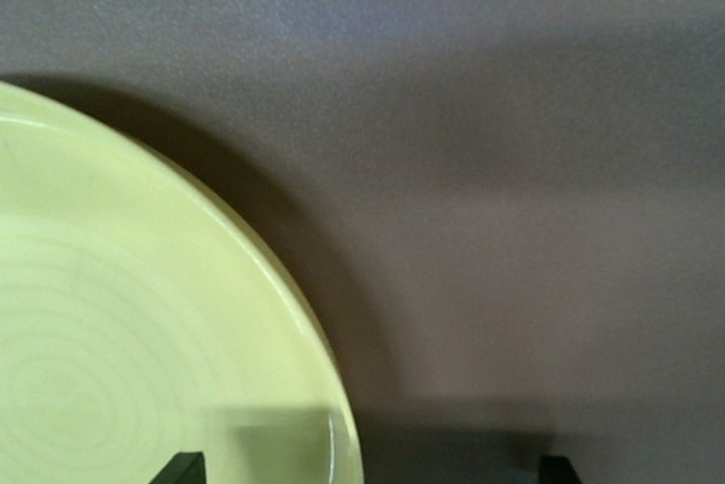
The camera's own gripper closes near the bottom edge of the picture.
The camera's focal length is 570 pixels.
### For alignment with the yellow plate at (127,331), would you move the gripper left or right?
left

